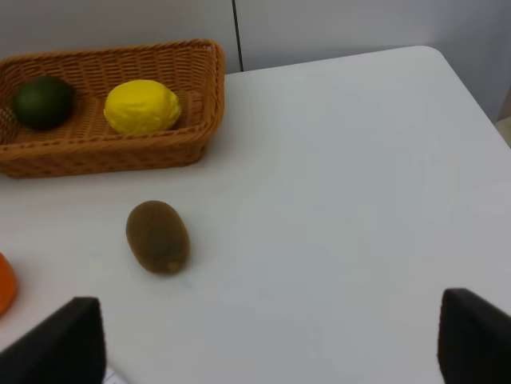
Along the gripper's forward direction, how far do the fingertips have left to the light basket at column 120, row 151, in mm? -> Roughly 384 millimetres ahead of the tips.
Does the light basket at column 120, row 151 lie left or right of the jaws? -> Going by the photo, left.
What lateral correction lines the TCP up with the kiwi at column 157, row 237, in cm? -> It's 9.0 centimetres to the left.
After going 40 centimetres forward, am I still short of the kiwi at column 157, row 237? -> No.
